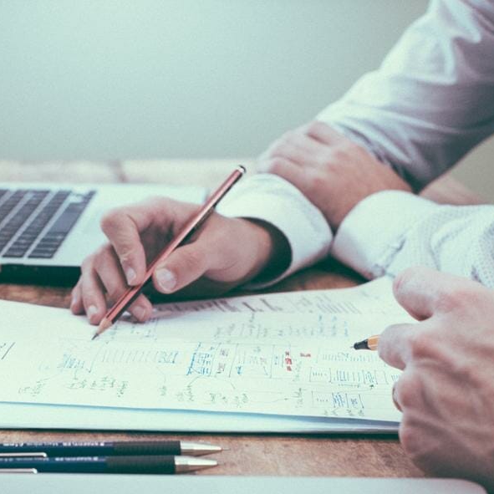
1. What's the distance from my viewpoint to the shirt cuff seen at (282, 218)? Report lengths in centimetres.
about 90.2 centimetres
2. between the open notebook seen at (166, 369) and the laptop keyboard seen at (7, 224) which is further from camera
the laptop keyboard
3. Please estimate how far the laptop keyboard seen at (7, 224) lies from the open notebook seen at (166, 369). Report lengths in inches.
about 11.7 inches
